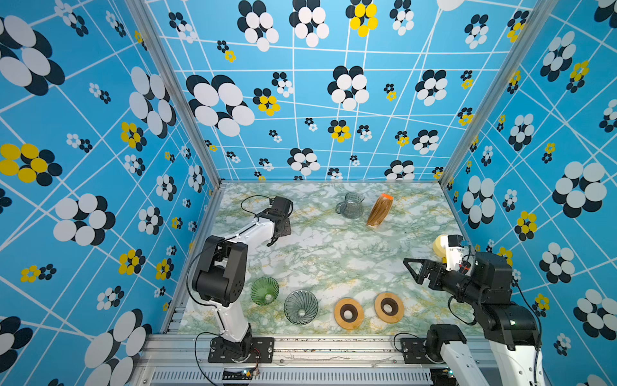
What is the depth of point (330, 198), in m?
1.161
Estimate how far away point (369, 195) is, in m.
1.176
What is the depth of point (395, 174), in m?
1.250
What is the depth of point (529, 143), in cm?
77.0
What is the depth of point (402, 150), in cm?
112.5
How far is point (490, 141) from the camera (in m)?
0.940
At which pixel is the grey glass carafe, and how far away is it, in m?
(352, 207), 1.036 m
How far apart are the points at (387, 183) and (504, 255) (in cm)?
57.3
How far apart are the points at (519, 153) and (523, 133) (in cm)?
6.9
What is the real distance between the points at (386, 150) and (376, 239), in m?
0.432
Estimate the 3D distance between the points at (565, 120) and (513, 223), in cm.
35.0
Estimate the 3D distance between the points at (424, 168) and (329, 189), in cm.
50.2
